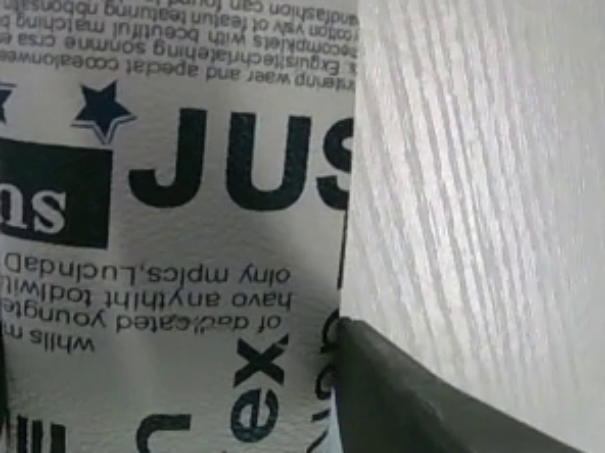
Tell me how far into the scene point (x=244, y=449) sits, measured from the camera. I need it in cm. 14.1cm.
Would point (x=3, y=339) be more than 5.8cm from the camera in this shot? Yes.
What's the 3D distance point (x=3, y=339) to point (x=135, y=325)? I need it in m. 0.024m.
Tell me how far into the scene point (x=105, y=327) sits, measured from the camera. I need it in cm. 12.9cm.
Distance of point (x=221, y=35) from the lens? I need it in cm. 12.6cm.
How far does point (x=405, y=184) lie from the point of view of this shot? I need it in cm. 17.2cm.
